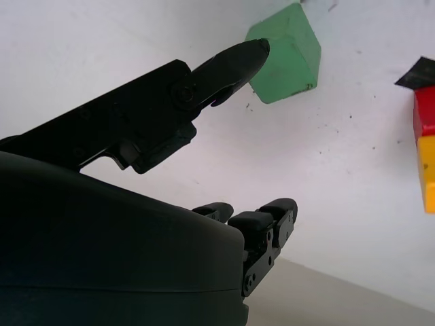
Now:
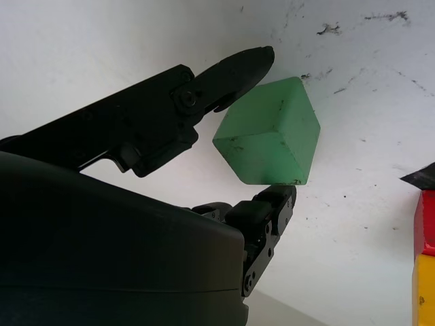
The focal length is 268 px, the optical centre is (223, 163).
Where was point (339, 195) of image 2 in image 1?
[346, 116]
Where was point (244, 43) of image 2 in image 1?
out of view
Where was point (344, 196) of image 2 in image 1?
[350, 116]
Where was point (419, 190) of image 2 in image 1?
[412, 91]
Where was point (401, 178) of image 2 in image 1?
[396, 83]
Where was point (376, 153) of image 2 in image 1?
[370, 62]
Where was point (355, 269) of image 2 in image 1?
[371, 202]
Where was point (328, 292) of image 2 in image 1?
[349, 239]
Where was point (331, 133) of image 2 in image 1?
[331, 51]
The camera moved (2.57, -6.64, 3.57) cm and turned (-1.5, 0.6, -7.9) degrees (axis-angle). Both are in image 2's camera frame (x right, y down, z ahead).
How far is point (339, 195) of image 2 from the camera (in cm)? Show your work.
Same point in image 1: (346, 116)
Lens distortion: small
Without the rotation = (346, 116) rotated by (1.5, -0.6, 7.9) degrees = (349, 126)
Disparity in y = 126 - 195 = -69 px
Pixels from centre = 126 - 163 = -37 px
Depth = (focal length × move down - pixels from centre × move ahead) / disparity = (268 × (-6.64) - (-37) × 3.57) / (-69) = (-1779.52 - (-132.09)) / (-69) = -1647.43 / (-69) = 23.9 cm
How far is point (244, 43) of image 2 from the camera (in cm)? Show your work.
Same point in image 1: out of view, so can't triangulate
Estimated depth ≈ 16.3 cm
